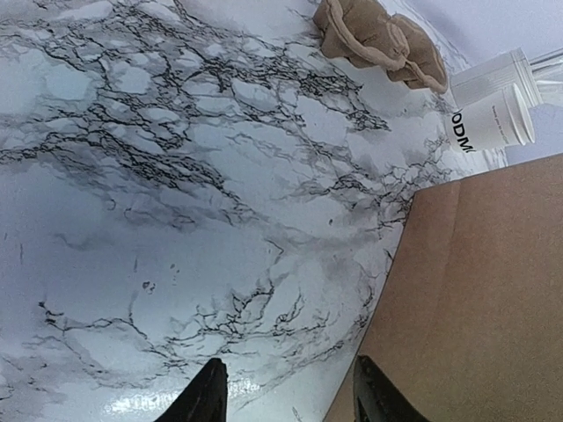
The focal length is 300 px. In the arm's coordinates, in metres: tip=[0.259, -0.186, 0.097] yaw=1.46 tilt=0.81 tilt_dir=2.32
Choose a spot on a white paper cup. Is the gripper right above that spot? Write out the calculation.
White paper cup: pixel (495, 122)
Going straight down, the gripper lands at: (204, 324)
Offset right in the picture ~ 0.343 m
Offset up in the picture ~ 0.209 m
Picture right, in the arm's axes = (cos(yaw), sin(yaw)) = (cos(1.46), sin(1.46)) = (0.111, 0.994)
Picture up, in the arm's axes = (-sin(yaw), cos(yaw)) = (-0.994, 0.111)
Move = offset right * picture right + offset up * picture up = 0.343 * (0.111, 0.994) + 0.209 * (-0.994, 0.111) = (-0.170, 0.364) m
Goal = tip + move = (0.259, -0.186) + (-0.170, 0.364) = (0.089, 0.178) m
Length of the move = sqrt((-0.170)**2 + 0.364**2) = 0.402 m
Lined up (within 0.02 m)? 0.402 >= 0.02, so no
